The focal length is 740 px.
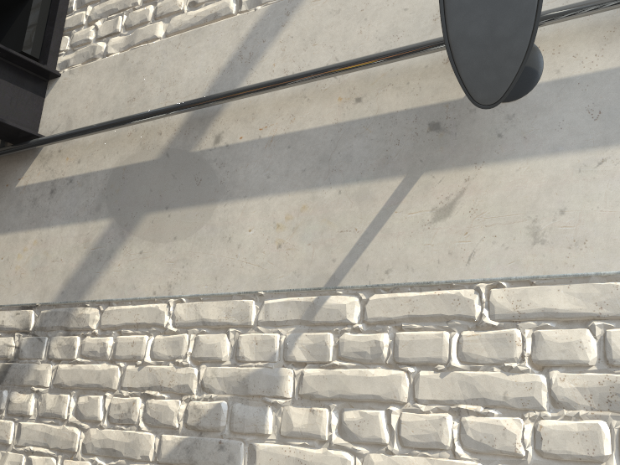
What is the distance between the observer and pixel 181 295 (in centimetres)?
187

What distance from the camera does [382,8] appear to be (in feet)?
5.66

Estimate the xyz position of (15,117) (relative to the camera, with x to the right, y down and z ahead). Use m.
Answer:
(-0.95, -0.37, 2.35)

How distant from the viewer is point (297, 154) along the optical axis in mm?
1768

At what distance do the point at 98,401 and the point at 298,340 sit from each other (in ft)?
2.07

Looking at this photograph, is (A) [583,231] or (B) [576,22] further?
(B) [576,22]

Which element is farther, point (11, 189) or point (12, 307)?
point (11, 189)

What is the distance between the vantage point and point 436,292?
4.88ft

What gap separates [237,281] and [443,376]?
57 centimetres

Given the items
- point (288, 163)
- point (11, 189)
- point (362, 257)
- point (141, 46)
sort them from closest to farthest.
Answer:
point (362, 257) → point (288, 163) → point (141, 46) → point (11, 189)

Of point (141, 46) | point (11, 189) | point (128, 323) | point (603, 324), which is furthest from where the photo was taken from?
point (11, 189)

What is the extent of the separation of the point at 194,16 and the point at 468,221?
109 cm

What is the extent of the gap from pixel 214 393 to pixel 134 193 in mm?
638

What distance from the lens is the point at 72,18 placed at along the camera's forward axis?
248cm

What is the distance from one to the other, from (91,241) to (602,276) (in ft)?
4.56

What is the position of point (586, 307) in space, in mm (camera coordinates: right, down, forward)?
(480, 129, 1320)

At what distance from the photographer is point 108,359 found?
6.49 ft

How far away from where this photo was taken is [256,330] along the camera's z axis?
1.72 meters

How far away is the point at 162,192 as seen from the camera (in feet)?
6.58

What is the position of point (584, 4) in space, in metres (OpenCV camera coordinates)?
(0.52, -0.43, 1.38)

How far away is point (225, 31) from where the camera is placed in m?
2.02

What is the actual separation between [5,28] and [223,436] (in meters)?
1.65

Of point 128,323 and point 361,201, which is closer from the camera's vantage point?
point 361,201
